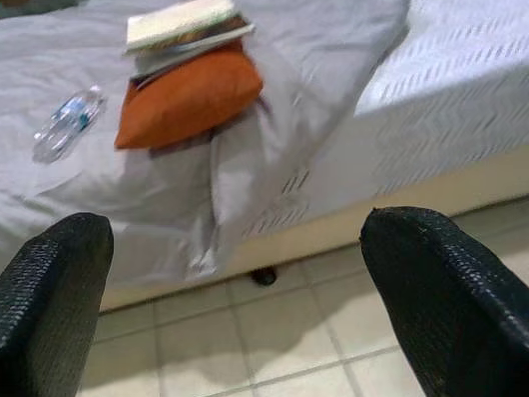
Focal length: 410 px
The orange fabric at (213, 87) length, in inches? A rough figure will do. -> I make the orange fabric at (213, 87) about 9 inches.
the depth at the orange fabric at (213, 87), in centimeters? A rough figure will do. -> The orange fabric at (213, 87) sits about 58 centimeters away.
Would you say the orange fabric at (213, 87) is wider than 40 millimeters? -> Yes
